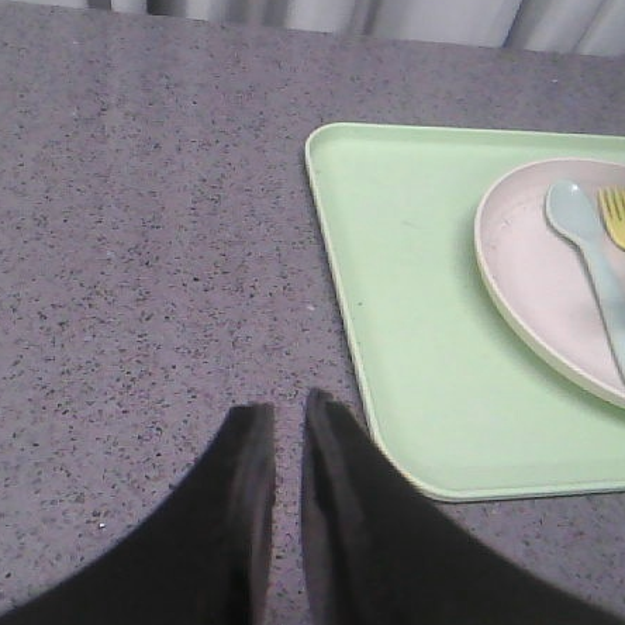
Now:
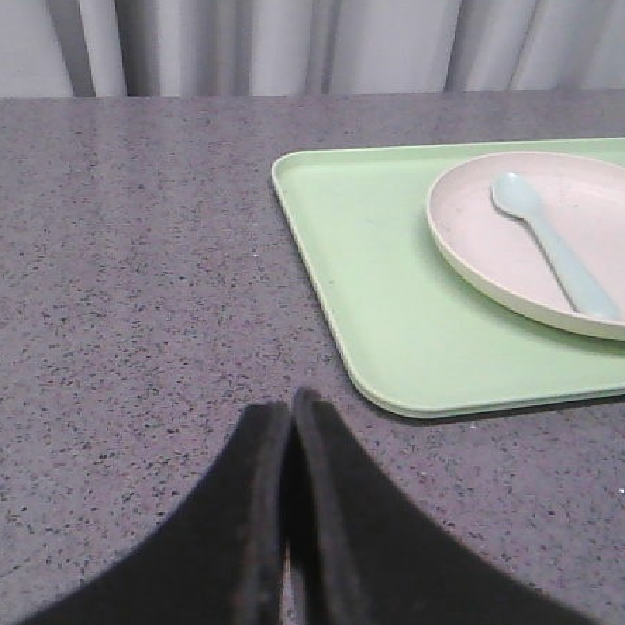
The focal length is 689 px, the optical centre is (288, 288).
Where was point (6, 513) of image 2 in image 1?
out of view
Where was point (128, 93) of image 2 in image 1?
[149, 9]
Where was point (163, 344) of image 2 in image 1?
[171, 368]
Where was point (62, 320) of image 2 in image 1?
[60, 325]
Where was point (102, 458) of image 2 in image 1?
[95, 516]
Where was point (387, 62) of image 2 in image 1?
[447, 7]
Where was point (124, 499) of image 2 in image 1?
hidden
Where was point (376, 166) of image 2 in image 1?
[420, 147]
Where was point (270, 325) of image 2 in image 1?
[289, 354]
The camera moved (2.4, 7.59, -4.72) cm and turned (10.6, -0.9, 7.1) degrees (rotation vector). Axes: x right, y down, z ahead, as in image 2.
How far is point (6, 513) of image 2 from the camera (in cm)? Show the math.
In image 1: out of view, so can't triangulate
Depth by eye ≈ 28.2 cm
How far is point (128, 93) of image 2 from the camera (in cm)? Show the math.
In image 1: (149, 9)
Lens distortion: small
Without the rotation = (149, 9) rotated by (-10.6, 0.9, -7.1) degrees = (143, 166)
Shift in y = 166 − 93 = 73 px
Pixels from centre = 166 − 288 = -122 px
Depth = (focal length × move down − pixels from centre × move ahead) / shift = (689 × 7.59 − (-122) × (-4.72)) / 73 = (5229.51 − 575.84) / 73 = 4653.67 / 73 = 63.7 cm
